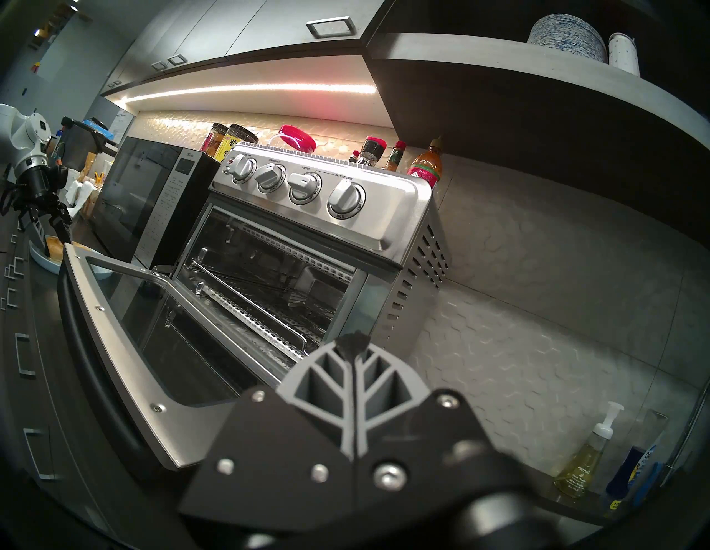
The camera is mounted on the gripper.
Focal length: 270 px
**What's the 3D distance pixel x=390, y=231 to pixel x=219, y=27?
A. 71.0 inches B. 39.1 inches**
B. 39.1 inches

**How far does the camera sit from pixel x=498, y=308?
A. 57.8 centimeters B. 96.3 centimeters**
A. 57.8 centimeters

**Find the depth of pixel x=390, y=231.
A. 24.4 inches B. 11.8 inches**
B. 11.8 inches

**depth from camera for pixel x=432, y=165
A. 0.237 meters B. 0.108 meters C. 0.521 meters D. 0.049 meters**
C. 0.521 meters

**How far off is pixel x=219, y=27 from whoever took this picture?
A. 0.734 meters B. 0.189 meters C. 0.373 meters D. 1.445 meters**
A. 0.734 meters

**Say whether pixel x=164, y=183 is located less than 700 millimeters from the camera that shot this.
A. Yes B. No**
A. Yes

